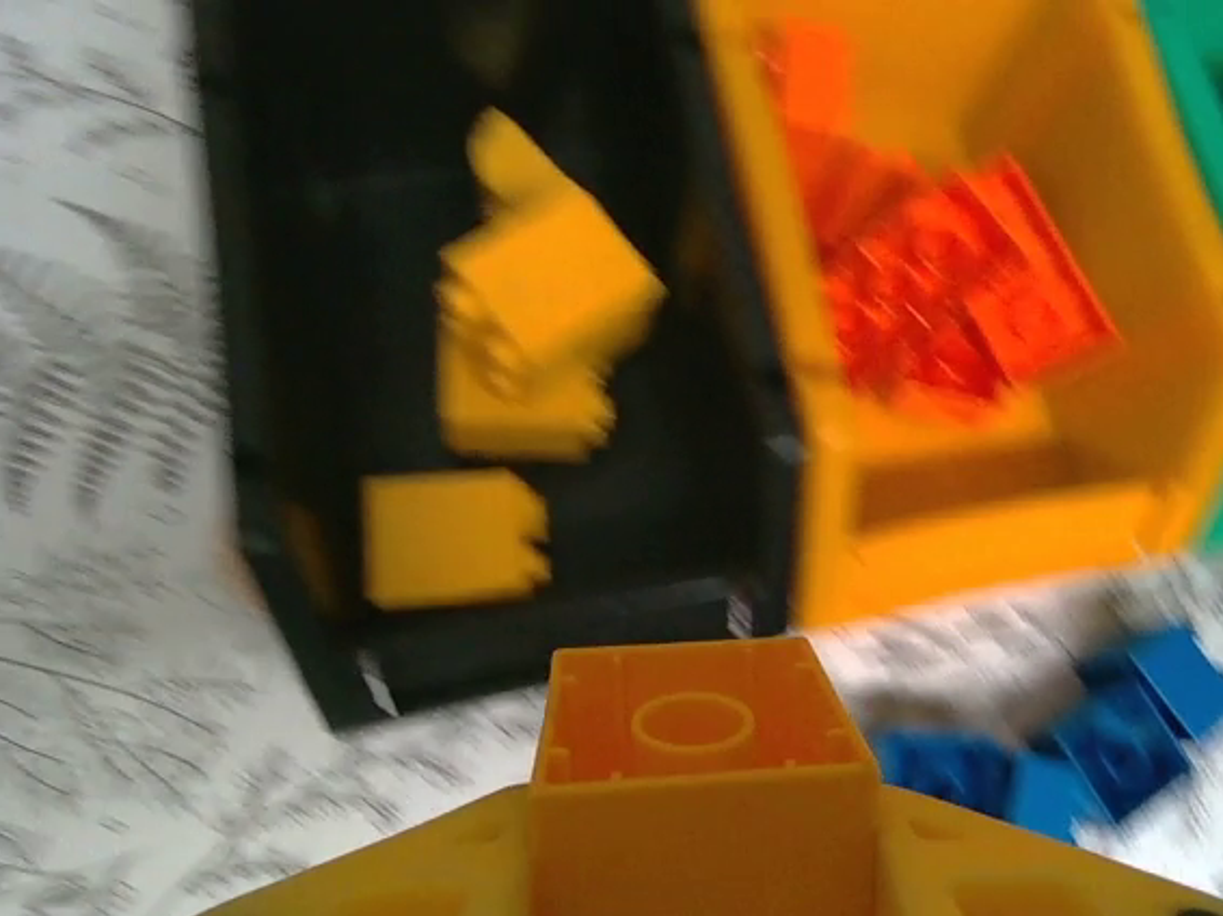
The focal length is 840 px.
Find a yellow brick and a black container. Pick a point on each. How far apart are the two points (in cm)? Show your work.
Yellow brick: pixel (450, 534), depth ≈ 21.4 cm
Black container: pixel (340, 102), depth ≈ 23.1 cm
Gap across the image ≈ 12.4 cm
Depth gap = 23.1 - 21.4 = 1.7 cm
Total distance = √(gap across the image² + depth gap²) = √(12.4² + 1.7²) = 12.5 cm
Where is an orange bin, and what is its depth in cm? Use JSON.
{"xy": [1103, 465], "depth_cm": 25.9}
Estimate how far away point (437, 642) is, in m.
0.20
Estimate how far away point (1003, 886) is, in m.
0.07
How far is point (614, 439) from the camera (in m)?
0.26
